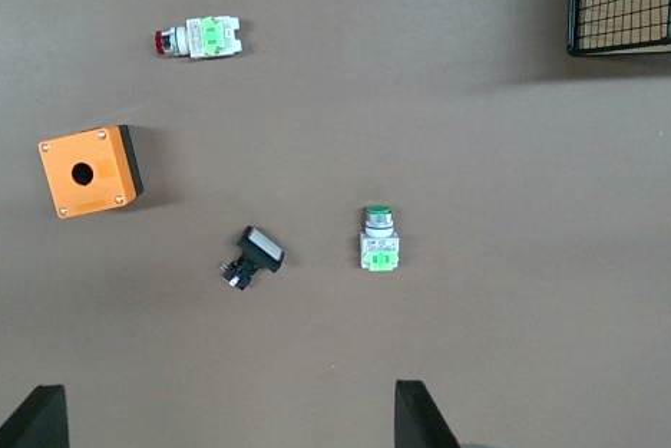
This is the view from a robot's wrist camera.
Operator: camera to the orange box distance pls
Robot: Its depth is about 52.7 centimetres.
Operator: For a two-finger grasp, how wide is the orange box?
Robot: 8.3 centimetres or so.
